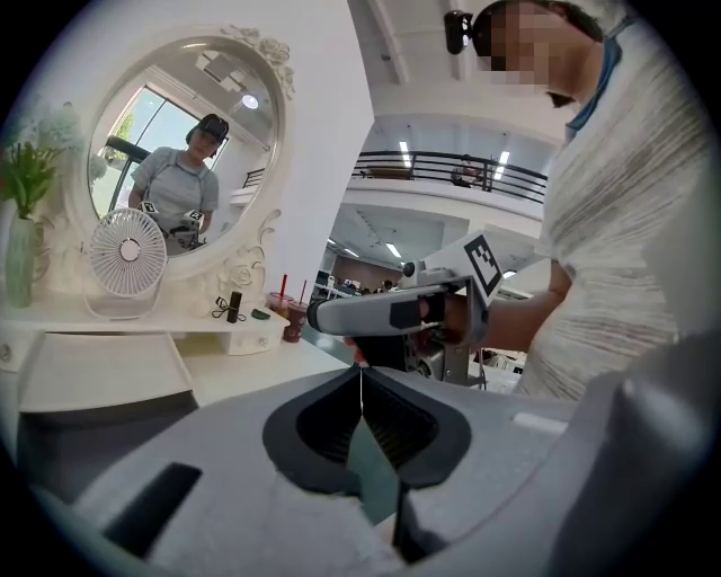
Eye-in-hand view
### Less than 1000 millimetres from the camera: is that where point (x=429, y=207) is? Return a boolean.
False

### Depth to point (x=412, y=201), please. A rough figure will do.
About 2449 millimetres.

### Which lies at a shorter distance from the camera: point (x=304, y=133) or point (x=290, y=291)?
Point (x=304, y=133).

